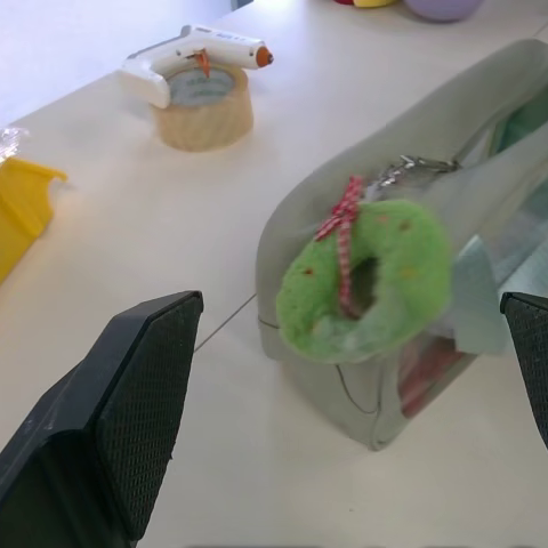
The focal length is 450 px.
A robot ignoring depth compares the image sizes of the green plush keychain and the white glue gun. Would it overestimate or underestimate the true size of the green plush keychain relative to the white glue gun? Answer: Overestimate
Suppose the white glue gun and the green plush keychain were shifted, keeping their distances from the camera, so it looked straight through both. Which would be in front, the white glue gun or the green plush keychain? Answer: The green plush keychain
To touch the green plush keychain and then the white glue gun, should the gripper travel to the right or left? Answer: Left
Turn the photo upside down with a half-turn. Is the white glue gun then to the left or right of the green plush keychain? Answer: Right
